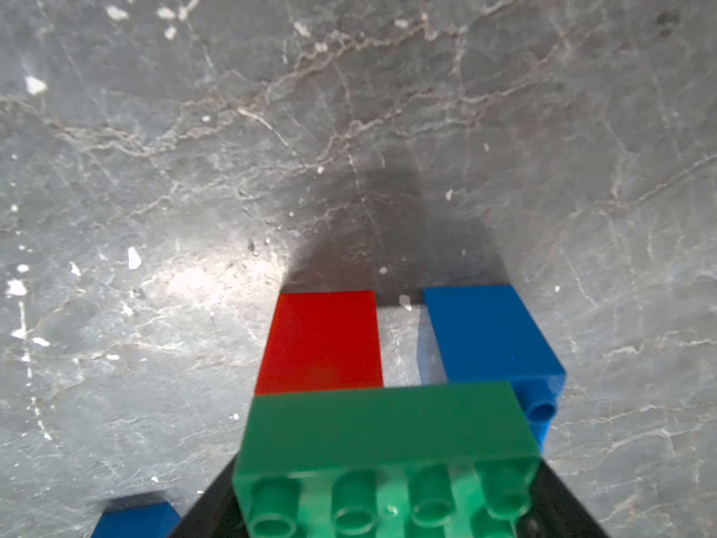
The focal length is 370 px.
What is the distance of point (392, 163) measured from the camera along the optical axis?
9.9cm

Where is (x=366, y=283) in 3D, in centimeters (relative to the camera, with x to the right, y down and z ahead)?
(0.3, 0.4, 11.9)

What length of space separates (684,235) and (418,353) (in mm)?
97

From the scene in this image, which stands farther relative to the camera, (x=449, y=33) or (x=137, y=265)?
(x=137, y=265)

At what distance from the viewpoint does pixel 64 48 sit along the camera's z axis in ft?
0.28

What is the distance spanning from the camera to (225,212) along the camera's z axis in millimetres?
105

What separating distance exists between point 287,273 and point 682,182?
0.12 m

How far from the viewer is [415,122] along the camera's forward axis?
0.09 meters

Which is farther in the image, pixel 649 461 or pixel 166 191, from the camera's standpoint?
pixel 649 461

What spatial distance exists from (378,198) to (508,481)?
71mm

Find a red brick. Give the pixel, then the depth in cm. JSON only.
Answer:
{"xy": [320, 341], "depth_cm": 10.6}

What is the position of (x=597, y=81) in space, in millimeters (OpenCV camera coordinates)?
(62, -45, 87)

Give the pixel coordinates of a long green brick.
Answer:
(385, 433)

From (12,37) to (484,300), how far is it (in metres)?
0.13

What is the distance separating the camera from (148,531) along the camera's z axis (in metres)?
0.17

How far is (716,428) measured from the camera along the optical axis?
0.552 feet

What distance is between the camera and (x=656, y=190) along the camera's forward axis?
103 millimetres

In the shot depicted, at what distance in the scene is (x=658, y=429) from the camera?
16.6 cm

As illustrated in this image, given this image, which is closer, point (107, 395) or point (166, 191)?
point (166, 191)

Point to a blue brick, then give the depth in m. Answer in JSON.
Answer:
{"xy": [493, 335], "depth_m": 0.104}
